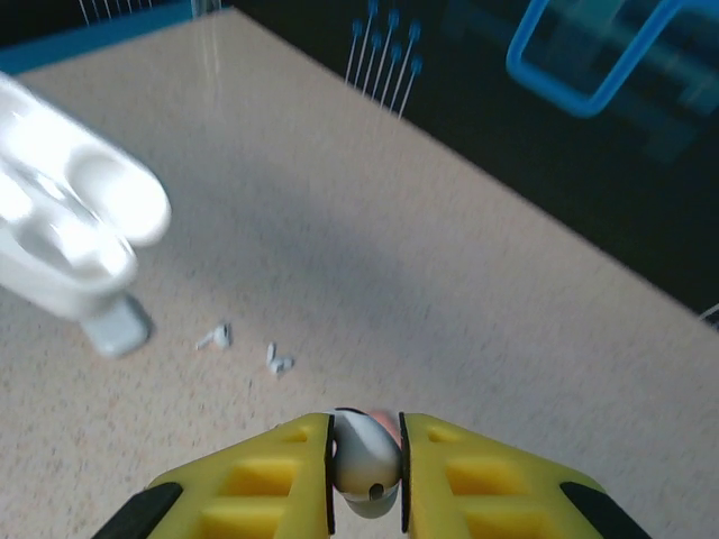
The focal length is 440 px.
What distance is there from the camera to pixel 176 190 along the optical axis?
0.517 meters

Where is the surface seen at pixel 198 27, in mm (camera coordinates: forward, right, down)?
(717, -268, -406)

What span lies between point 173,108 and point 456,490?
646mm

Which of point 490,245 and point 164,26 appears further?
point 164,26

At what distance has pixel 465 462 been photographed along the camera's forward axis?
0.227 feet

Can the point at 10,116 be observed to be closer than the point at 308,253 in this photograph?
Yes

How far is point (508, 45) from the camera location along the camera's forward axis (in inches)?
20.78

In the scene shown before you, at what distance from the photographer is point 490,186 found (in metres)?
0.632

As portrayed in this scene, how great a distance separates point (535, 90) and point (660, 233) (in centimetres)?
23.4

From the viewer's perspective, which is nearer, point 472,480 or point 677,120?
point 472,480

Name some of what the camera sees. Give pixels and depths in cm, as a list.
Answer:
- single white earbud [365, 460]: 8.3 cm

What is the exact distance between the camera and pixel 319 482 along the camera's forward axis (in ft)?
0.208

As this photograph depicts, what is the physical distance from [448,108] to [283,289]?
1.184 ft

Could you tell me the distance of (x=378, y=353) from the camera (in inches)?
17.69

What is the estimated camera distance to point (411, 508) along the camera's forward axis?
0.228 feet

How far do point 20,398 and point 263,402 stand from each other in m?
0.198

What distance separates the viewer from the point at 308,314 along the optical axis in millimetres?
458

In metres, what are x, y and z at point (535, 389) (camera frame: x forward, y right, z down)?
(0.461, 0.183, 0.121)
